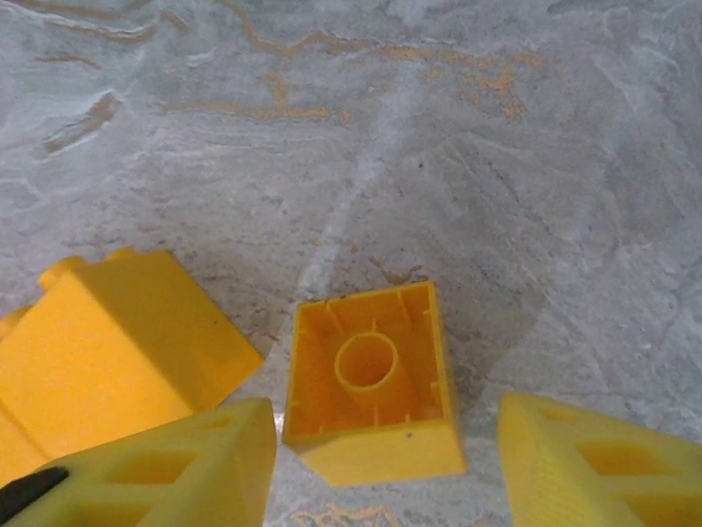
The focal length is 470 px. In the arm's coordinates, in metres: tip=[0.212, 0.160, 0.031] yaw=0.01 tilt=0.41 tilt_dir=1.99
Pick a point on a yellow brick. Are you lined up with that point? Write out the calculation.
Yellow brick: at (371, 411)
Going straight down, the gripper lands at: (386, 417)
Error right in the image ≈ -0.003 m
Error up in the image ≈ 0.002 m
Image right, in the arm's axes = (cos(yaw), sin(yaw)) = (cos(0.01), sin(0.01)) = (1.000, 0.010)
Image up, in the arm's axes = (-sin(yaw), cos(yaw)) = (-0.010, 1.000)
Move = error right × image right + error up × image up = -0.003 × (1.000, 0.010) + 0.002 × (-0.010, 1.000) = (-0.003, 0.002) m
New position = tip + move = (0.212, 0.160) + (-0.003, 0.002) = (0.209, 0.162) m
Distance to move = √((-0.003)² + 0.002²) = 0.004 m
Lined up (within 0.02 m)? 0.004 < 0.02, so yes
